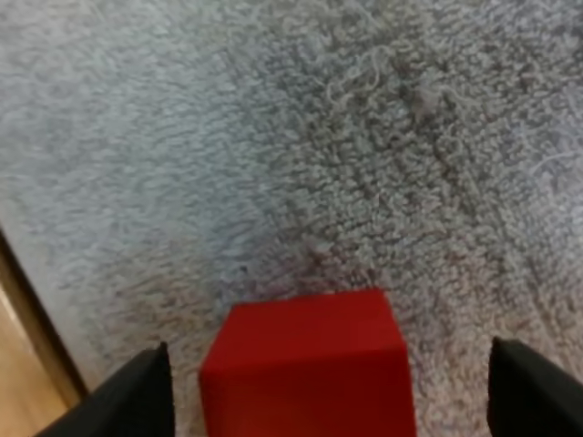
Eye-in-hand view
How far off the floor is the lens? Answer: The camera is at 14 centimetres.
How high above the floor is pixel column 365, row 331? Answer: It's 3 centimetres up.
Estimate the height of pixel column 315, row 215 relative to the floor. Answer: It's 0 centimetres up.
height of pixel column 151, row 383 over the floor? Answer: It's 4 centimetres up.
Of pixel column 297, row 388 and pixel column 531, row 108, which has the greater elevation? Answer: Pixel column 297, row 388 is higher.
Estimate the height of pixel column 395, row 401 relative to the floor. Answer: Its height is 4 centimetres.
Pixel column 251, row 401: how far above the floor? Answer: Its height is 4 centimetres.
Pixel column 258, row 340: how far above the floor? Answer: Its height is 3 centimetres.
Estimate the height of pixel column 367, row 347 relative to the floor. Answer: Its height is 4 centimetres.
